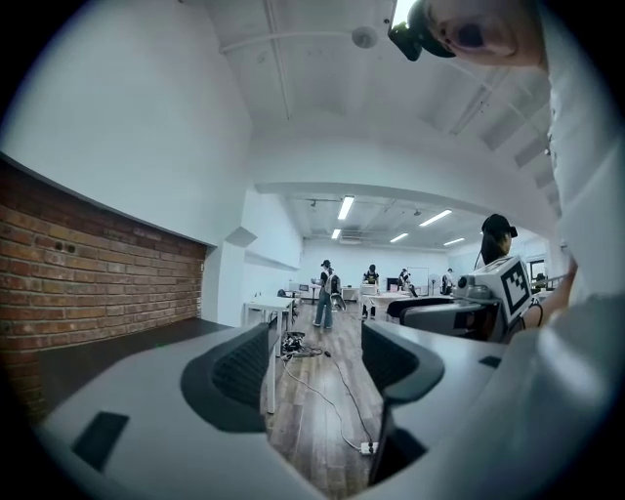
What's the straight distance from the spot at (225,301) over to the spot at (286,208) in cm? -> 281 cm
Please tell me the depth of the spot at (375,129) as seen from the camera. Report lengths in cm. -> 146 cm
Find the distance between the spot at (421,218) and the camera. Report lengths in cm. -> 356 cm
